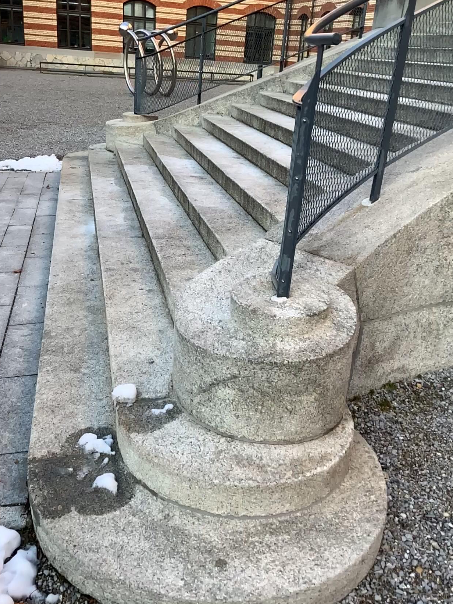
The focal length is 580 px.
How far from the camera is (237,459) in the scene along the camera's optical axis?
6.40 ft

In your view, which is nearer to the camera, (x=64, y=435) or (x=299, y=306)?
(x=299, y=306)

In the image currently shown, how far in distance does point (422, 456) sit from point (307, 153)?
138 centimetres

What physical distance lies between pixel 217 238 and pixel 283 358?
1603mm

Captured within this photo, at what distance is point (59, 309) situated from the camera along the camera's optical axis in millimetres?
3376

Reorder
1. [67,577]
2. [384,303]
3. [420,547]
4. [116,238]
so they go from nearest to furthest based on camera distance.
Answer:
[67,577], [420,547], [384,303], [116,238]

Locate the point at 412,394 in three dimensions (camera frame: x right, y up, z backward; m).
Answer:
(0.93, -0.46, -2.90)

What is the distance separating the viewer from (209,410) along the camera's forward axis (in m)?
2.08

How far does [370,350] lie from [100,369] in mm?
1296

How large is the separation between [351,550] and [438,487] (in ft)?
2.15

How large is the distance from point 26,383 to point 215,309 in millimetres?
1126

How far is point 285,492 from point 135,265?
197cm

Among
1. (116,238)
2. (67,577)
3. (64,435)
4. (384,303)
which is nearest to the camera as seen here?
(67,577)

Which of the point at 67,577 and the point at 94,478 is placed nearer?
the point at 67,577

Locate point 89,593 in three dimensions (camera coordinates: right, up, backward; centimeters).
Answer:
(-42, -89, -180)

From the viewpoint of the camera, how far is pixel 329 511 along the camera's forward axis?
6.42 ft

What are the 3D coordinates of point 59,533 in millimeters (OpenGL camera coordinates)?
(-531, -735, -1863)

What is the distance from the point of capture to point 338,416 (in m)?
2.14

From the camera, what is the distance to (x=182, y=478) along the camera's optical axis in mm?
1912

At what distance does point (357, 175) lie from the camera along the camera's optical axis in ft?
8.79

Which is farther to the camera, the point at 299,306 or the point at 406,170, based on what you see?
the point at 406,170

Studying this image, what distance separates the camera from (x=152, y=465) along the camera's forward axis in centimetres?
198

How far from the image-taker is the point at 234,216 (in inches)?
148
